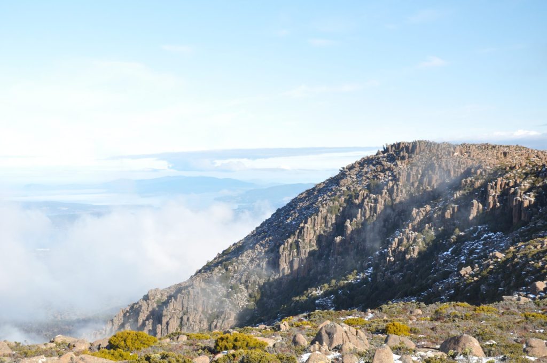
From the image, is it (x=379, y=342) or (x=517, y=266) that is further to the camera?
(x=517, y=266)

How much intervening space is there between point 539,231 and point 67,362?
77047 mm

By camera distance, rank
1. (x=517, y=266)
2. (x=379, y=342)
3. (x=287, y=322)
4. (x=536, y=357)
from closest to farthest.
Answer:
(x=536, y=357) → (x=379, y=342) → (x=287, y=322) → (x=517, y=266)

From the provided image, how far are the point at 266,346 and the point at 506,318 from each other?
82.1 feet

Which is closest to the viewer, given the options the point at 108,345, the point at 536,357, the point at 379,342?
the point at 536,357

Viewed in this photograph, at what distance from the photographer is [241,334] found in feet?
129

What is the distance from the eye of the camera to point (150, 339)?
4256 cm

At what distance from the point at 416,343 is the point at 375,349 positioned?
7.20 m

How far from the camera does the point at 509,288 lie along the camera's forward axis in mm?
61750

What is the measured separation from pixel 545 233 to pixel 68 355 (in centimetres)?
7554

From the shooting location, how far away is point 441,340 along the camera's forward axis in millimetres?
36688

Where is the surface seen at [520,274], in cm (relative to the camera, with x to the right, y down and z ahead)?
(3640, 1376, 6328)

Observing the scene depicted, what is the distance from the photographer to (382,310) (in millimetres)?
58000

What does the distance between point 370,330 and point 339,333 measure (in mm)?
8762

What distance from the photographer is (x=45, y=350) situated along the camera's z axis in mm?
40625

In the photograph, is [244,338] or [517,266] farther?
[517,266]

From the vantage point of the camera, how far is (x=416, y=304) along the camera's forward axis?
6122cm

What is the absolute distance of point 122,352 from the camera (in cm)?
3862

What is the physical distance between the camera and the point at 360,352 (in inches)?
1270

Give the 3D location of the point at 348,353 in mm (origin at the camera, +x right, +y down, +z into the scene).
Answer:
(5598, 12849, 31969)

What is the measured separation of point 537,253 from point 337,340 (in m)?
46.9

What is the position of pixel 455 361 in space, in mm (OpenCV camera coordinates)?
(12260, 12116, 28891)
